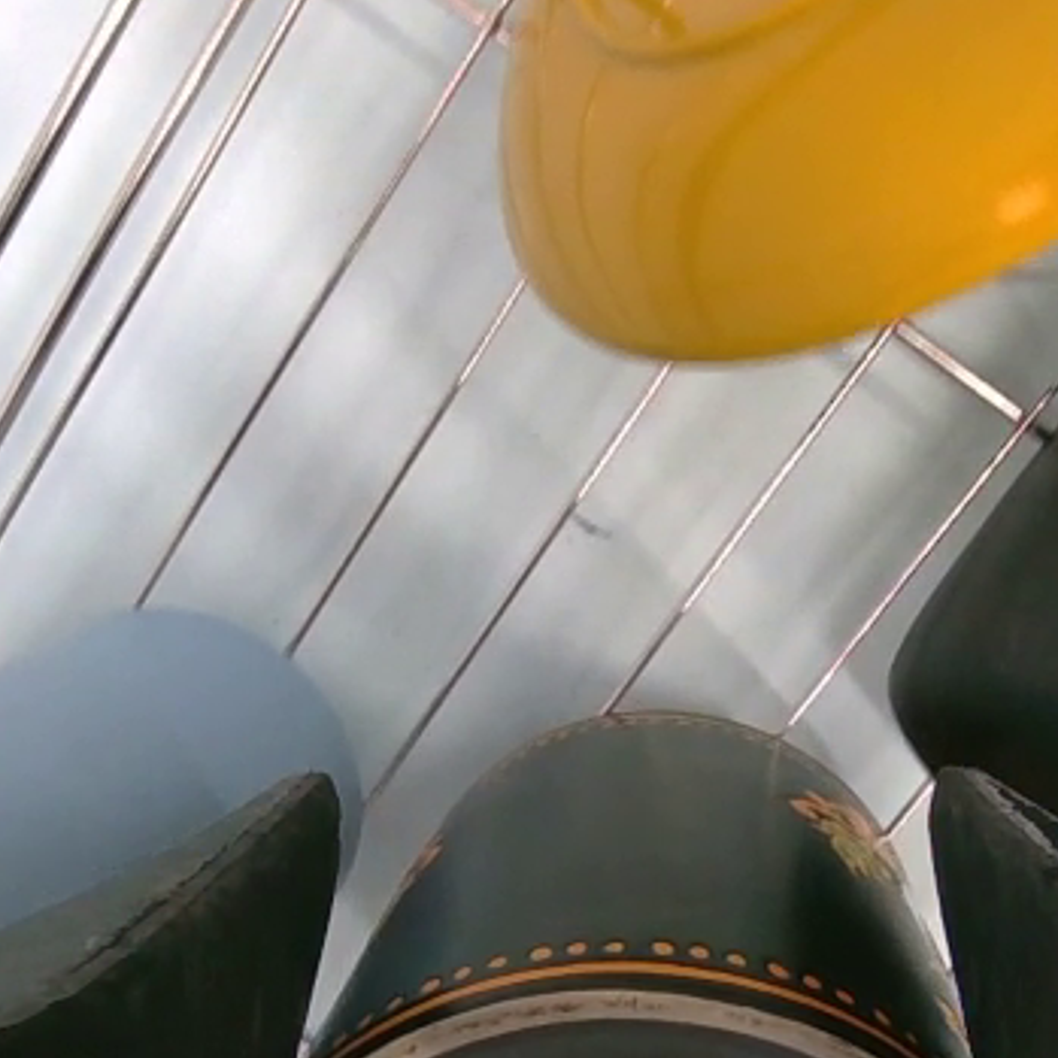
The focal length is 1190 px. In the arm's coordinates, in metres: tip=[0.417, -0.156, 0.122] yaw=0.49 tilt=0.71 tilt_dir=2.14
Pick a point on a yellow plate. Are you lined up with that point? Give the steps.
Yellow plate: at (780, 134)
Going straight down, the gripper lands at: (667, 655)
Offset right in the image ≈ 0.018 m
Offset up in the image ≈ 0.076 m
Image right, in the arm's axes = (cos(yaw), sin(yaw)) = (cos(0.49), sin(0.49)) = (0.882, 0.471)
Image up, in the arm's axes = (-sin(yaw), cos(yaw)) = (-0.471, 0.882)
Move = offset right × image right + offset up × image up = 0.018 × (0.882, 0.471) + 0.076 × (-0.471, 0.882) = (-0.020, 0.076) m
Target = tip + move = (0.417, -0.156) + (-0.020, 0.076) = (0.397, -0.080) m
Distance to move = √((-0.020)² + 0.076²) = 0.079 m
Lined up (within 0.02 m)? 0.079 ≥ 0.02, so no
